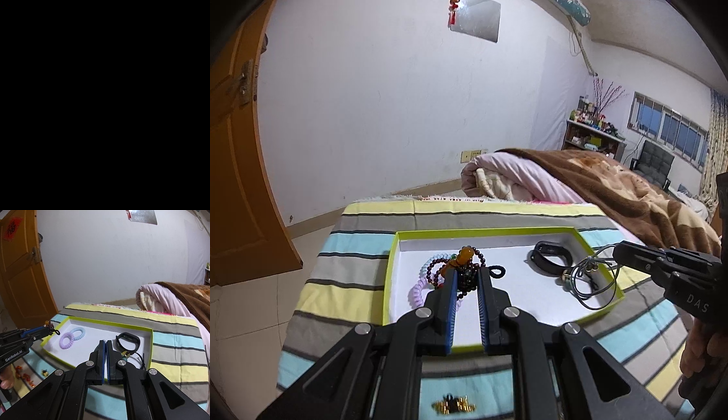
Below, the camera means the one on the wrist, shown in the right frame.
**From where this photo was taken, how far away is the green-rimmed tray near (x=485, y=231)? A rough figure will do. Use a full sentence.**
The camera is separated from the green-rimmed tray near (x=485, y=231) by 11 in.

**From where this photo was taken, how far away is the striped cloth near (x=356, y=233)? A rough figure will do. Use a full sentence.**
The camera is separated from the striped cloth near (x=356, y=233) by 11 in.

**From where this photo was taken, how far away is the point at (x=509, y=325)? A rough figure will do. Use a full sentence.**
The camera is separated from the point at (x=509, y=325) by 3 in.

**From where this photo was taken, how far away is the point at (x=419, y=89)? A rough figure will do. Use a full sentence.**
The camera is separated from the point at (x=419, y=89) by 37 in.

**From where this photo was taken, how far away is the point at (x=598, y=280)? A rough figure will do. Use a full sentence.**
The camera is separated from the point at (x=598, y=280) by 9 in.

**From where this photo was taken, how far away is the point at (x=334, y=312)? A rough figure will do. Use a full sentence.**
The camera is separated from the point at (x=334, y=312) by 7 in.

